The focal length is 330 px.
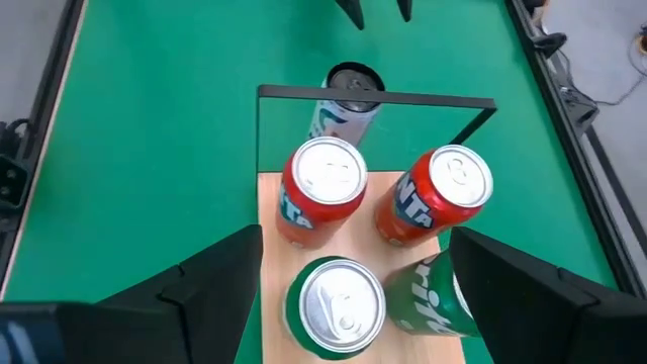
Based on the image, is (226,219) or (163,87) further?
(163,87)

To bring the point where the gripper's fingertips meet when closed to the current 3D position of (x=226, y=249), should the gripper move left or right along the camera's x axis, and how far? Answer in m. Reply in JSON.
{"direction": "left", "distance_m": 0.037}

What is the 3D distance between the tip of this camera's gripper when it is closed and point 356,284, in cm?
10.6

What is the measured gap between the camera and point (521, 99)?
21.44 inches

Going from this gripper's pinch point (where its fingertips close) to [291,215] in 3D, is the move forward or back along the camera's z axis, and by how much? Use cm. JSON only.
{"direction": "forward", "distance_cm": 14.7}

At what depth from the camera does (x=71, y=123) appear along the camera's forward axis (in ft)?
1.243

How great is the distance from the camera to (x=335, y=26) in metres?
0.523

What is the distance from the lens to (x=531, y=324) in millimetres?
70

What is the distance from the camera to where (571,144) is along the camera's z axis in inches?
20.20

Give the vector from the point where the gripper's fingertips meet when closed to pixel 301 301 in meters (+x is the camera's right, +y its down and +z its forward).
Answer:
(-0.026, 0.052, 0.087)

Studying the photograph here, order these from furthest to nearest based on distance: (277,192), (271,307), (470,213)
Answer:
(277,192)
(271,307)
(470,213)

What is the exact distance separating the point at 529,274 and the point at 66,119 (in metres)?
0.477

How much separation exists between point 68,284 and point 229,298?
0.336m

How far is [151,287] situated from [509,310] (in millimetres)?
80

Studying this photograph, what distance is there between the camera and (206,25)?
474mm

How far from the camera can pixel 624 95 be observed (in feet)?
6.462

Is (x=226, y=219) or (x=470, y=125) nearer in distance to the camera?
(x=470, y=125)

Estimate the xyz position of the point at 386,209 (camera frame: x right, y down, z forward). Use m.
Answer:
(0.057, 0.025, 0.320)

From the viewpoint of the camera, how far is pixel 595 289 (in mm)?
66

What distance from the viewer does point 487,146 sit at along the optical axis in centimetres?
49.0

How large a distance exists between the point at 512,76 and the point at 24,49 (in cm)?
71.4

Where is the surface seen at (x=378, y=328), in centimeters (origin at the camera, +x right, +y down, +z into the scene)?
(3.1, 8.8, 19.8)

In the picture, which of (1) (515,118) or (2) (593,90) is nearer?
(1) (515,118)

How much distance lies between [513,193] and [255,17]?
1.515 ft

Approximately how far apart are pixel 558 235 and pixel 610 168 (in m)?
1.714

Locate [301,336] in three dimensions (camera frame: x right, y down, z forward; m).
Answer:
(-0.016, 0.091, 0.194)

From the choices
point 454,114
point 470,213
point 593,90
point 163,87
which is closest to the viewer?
point 470,213
